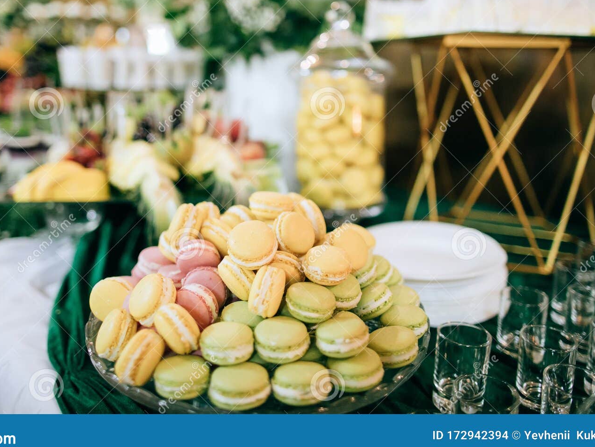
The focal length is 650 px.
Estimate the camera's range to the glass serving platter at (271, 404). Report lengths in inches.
19.0
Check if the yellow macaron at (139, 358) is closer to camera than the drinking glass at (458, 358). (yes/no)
yes
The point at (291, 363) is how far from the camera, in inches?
19.2
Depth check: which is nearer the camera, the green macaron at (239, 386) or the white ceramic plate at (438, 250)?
green macaron
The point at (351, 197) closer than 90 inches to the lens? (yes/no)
yes
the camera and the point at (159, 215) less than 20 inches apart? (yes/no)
no
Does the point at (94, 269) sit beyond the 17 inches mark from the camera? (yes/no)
yes
